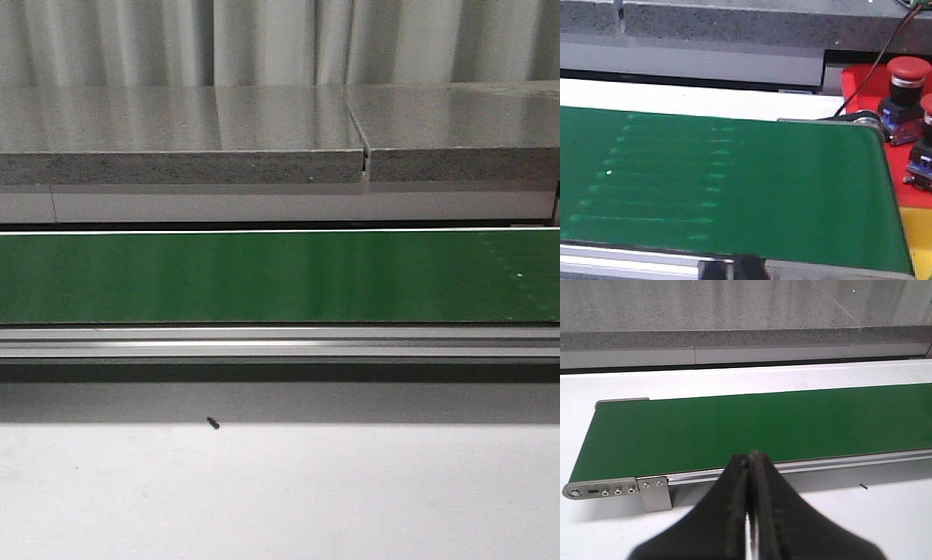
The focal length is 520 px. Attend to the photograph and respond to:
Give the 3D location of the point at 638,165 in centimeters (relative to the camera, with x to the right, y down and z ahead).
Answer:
(-7.1, 1.7, 34.1)

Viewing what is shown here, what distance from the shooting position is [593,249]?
0.275 meters

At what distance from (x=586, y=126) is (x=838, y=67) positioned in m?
0.308

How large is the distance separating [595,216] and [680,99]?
0.298 m

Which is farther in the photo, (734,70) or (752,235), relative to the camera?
(734,70)

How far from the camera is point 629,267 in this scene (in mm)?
277

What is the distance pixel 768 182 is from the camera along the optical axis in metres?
0.330

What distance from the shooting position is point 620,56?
601 mm

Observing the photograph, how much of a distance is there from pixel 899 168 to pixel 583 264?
11.61 inches

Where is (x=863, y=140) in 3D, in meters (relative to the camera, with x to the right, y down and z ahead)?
(0.083, 0.001, 0.376)

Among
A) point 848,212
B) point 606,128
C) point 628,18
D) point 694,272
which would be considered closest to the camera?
point 694,272

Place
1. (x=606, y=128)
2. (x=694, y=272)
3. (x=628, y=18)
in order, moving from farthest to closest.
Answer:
(x=628, y=18) → (x=606, y=128) → (x=694, y=272)

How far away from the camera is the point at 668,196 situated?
1.028 ft

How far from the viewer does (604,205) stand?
30.3cm

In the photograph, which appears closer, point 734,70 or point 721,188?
point 721,188

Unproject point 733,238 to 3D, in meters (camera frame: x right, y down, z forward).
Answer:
(-0.007, 0.053, 0.284)

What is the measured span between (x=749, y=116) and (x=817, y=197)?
0.799ft

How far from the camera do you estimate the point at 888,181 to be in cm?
33.7

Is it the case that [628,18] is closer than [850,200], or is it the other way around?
[850,200]

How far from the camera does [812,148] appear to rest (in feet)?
1.200

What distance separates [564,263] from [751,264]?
0.203m

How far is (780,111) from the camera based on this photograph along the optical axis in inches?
22.11

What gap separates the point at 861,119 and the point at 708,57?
0.241 meters
